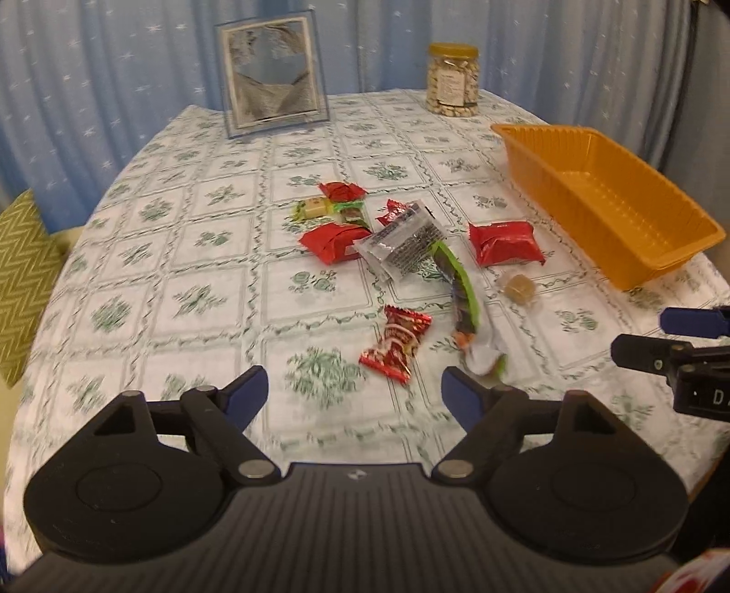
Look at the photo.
What's the depth to the grey foil packet at (x=404, y=244)?
Roughly 271 mm from the viewpoint.
Out of the empty orange tray at (x=607, y=201) and the small tan candy at (x=518, y=288), which one is the farther away?
The empty orange tray, by depth.
Estimate how far from the lens the red packet at (x=504, y=243) is.
Roughly 264 mm from the viewpoint.
Which of these is closer to the viewer: the point at (x=502, y=69) or the point at (x=499, y=296)?
That would be the point at (x=499, y=296).
Is the green-and-white wrapper at (x=463, y=297) nearer than 90 mm to the camera or not?
no
Say the depth of the small red candy wrapper at (x=396, y=343).
Depth: 215 mm.
In this picture, how far from the camera is the point at (x=525, y=106)?
Roughly 864 mm.
